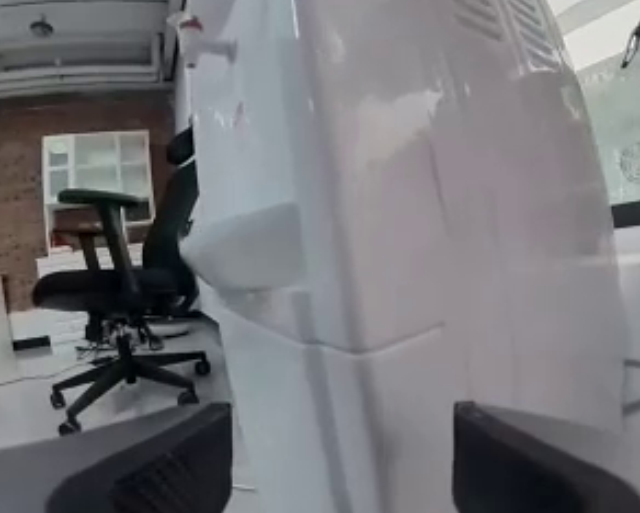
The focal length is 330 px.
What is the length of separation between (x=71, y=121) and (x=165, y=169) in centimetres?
111.5

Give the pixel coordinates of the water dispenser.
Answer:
(391, 130)

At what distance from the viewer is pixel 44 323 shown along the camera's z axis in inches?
100.24

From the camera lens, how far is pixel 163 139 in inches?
123.36

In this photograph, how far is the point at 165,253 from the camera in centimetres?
116.0

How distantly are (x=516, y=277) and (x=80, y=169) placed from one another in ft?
11.352

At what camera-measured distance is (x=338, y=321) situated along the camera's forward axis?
11.1 centimetres

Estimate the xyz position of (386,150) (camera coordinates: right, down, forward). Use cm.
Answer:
(2.4, -3.9, 11.5)

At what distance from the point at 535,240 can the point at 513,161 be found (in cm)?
4.4

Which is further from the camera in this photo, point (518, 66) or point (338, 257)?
point (518, 66)

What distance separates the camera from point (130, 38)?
105.69 inches

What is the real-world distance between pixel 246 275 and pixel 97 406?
1.336 meters

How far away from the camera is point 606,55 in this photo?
0.458m

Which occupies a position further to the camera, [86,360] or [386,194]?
[86,360]

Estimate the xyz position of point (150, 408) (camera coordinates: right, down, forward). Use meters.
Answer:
(-0.605, 0.544, 1.060)

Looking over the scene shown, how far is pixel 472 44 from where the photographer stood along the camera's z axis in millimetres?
149

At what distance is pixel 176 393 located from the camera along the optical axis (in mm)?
1184
